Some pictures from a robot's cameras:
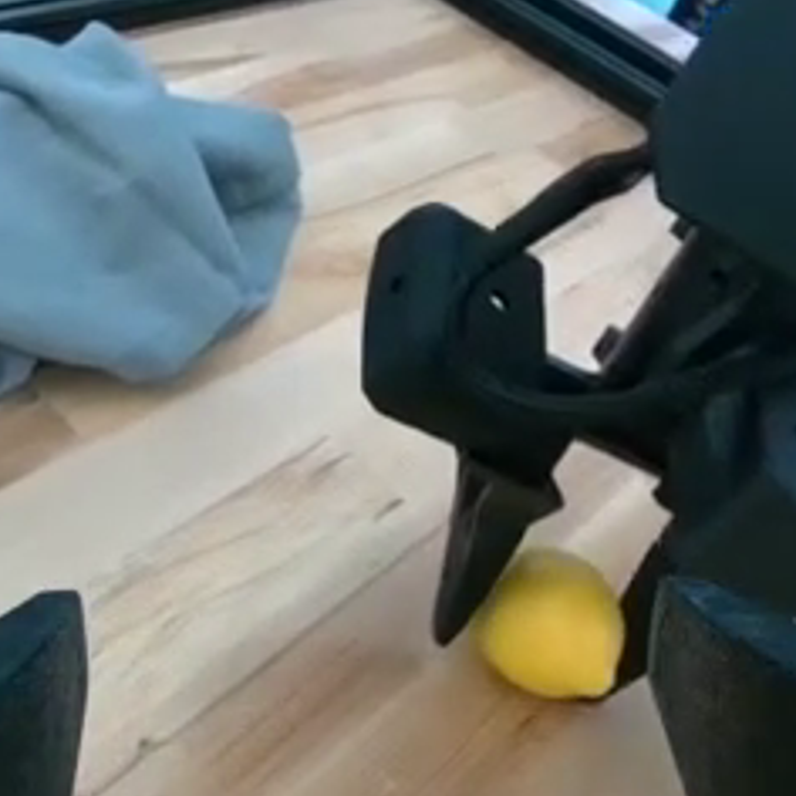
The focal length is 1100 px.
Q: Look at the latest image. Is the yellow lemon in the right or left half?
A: right
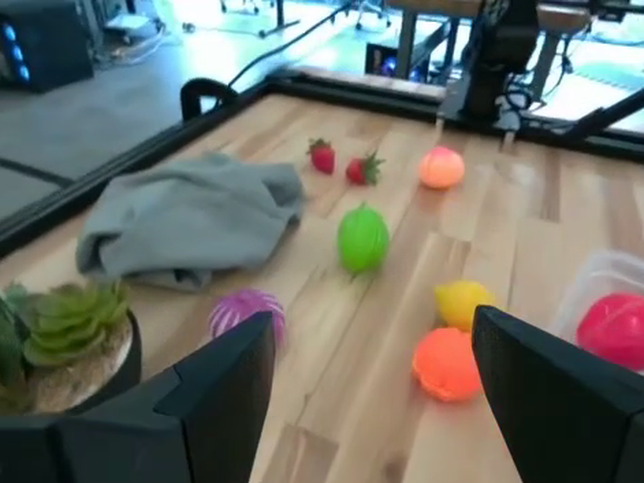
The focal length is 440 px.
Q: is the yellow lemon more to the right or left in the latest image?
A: right
